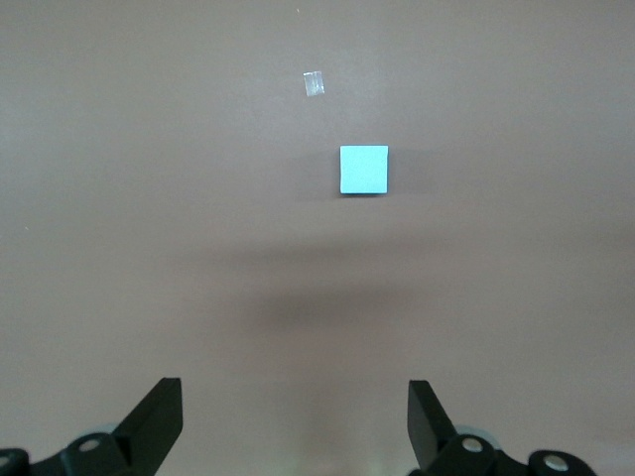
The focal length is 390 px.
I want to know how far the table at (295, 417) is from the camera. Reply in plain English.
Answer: The z-distance from the camera to the table at (295, 417) is 633 mm.
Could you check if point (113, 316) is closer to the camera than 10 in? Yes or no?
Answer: no
